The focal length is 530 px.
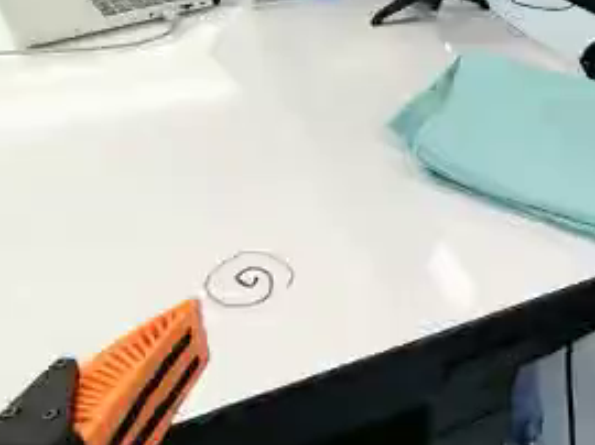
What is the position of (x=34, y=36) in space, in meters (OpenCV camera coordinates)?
(-0.280, -0.204, 0.630)

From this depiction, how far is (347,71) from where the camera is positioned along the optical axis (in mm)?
530

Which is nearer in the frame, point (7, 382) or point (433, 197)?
point (7, 382)

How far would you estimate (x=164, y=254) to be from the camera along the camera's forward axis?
36.2cm

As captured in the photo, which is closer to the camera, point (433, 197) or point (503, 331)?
point (503, 331)

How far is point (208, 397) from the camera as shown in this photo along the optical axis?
11.14 inches

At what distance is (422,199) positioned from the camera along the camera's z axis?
14.50 inches

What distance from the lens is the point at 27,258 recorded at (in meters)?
0.374

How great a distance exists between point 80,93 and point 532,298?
449mm

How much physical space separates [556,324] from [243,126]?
300 millimetres

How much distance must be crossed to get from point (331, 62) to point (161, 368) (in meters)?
0.439

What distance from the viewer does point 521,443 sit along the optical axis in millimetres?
972

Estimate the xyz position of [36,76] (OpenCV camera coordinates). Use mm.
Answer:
(-251, -146, 573)

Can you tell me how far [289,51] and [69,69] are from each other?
0.220 meters

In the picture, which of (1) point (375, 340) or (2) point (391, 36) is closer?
(1) point (375, 340)

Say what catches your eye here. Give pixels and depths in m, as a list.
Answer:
- green towel (585,159): 0.356 m
- white table (120,179): 0.427 m
- spiral scribble (250,283): 0.334 m

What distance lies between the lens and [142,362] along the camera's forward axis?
153 millimetres

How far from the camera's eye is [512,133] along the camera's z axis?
1.274 feet
